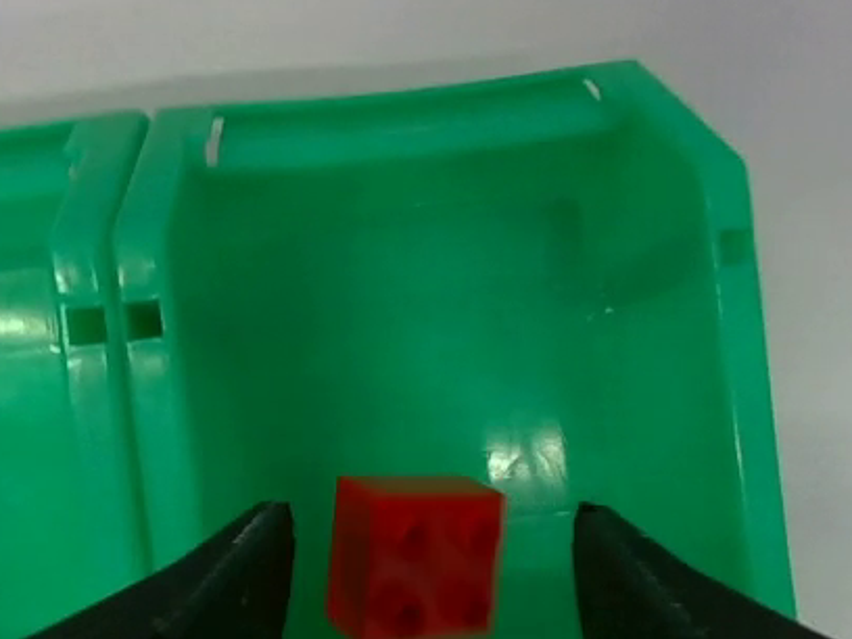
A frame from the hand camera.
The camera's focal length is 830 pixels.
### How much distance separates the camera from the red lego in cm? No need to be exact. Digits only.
17

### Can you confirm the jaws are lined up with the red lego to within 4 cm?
Yes.

